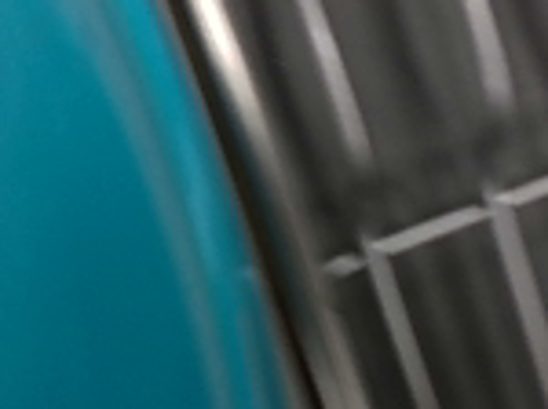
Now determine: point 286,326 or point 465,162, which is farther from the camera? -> point 465,162
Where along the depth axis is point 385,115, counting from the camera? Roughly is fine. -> 282 millimetres
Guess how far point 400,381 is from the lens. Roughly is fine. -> 288 millimetres
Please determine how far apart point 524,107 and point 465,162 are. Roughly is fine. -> 19 millimetres
